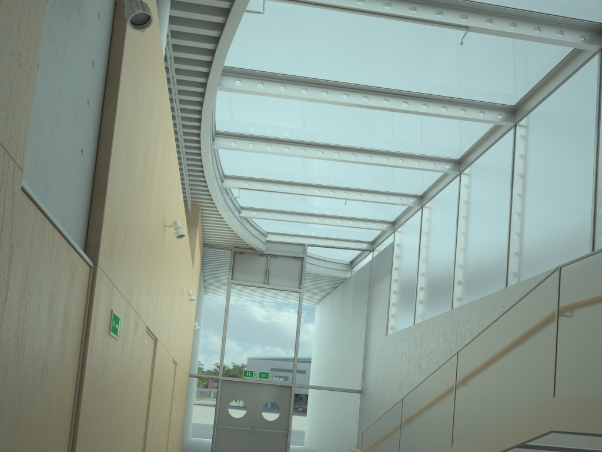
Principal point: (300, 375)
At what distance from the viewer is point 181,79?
619cm

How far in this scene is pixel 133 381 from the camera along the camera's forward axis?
414 cm

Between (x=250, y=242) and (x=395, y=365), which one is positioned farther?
(x=250, y=242)

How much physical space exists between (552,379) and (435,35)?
15.5 ft

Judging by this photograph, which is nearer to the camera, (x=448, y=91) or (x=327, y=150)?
(x=448, y=91)

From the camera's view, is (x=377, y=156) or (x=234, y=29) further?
(x=377, y=156)

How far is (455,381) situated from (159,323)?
3247 millimetres

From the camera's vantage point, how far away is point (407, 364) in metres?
10.7

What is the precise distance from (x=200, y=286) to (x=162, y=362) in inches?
296

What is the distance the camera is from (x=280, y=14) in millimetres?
5731

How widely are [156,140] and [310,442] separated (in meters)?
10.3

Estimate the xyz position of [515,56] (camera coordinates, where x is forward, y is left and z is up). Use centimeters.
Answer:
(637, -273, 406)

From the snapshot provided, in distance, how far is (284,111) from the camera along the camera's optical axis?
7740 millimetres

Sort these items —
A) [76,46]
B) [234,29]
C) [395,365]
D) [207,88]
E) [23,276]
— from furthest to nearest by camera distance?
1. [395,365]
2. [207,88]
3. [234,29]
4. [76,46]
5. [23,276]

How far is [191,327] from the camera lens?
11715mm

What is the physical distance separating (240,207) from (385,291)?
162 inches

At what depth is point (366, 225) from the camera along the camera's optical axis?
12.5 m

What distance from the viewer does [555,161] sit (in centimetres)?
650

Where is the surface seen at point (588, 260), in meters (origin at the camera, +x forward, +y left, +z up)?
(3.52, -2.02, 0.81)

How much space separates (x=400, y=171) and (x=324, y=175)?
150 centimetres

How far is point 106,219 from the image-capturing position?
2.68 meters

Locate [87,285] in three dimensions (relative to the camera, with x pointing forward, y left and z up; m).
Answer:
(2.56, 1.09, 0.46)

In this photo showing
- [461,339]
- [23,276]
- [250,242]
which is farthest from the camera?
[250,242]
